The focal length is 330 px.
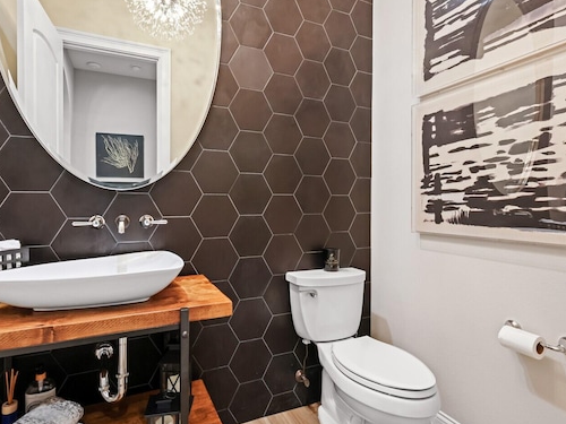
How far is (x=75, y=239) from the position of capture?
135 cm

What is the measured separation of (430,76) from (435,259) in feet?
3.00

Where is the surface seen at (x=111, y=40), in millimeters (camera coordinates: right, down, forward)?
(-744, -743, 1399)

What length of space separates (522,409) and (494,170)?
3.18ft

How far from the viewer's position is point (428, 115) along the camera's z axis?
1.70 meters

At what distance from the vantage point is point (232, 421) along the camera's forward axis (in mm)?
1674

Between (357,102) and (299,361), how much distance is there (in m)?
1.54

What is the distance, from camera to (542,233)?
1275 mm

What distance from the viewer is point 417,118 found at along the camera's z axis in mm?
1767

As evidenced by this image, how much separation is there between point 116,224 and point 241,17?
1.20m

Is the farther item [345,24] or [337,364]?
[345,24]

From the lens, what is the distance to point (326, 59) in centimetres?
190

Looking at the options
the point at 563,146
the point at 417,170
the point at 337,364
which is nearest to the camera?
the point at 563,146

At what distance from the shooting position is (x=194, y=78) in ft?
5.10

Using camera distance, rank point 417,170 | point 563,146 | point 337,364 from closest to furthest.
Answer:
point 563,146
point 337,364
point 417,170

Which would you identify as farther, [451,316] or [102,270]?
[451,316]

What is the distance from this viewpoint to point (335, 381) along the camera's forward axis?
1.45m

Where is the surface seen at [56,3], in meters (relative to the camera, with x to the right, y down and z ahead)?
(-0.93, -0.85, 1.31)

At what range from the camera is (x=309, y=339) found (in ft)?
5.58

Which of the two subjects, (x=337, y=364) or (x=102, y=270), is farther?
(x=337, y=364)

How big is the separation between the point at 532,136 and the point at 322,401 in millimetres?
1569

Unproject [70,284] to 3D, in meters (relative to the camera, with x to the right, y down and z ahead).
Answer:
(-0.60, 0.20, 0.89)

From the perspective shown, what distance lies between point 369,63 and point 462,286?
137cm
